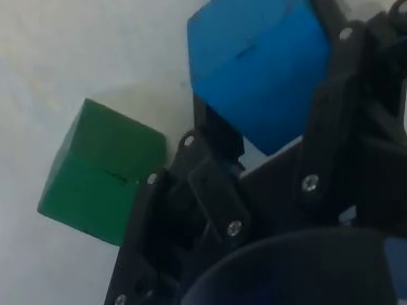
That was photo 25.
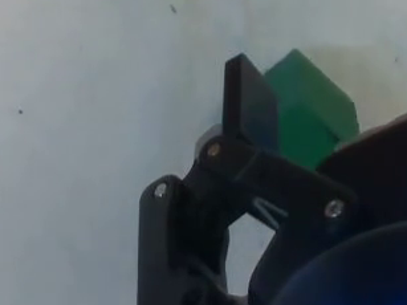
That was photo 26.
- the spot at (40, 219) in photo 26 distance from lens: 20 inches.
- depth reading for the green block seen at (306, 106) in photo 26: 15 inches.
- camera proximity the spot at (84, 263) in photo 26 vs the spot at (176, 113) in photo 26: The spot at (176, 113) in photo 26.
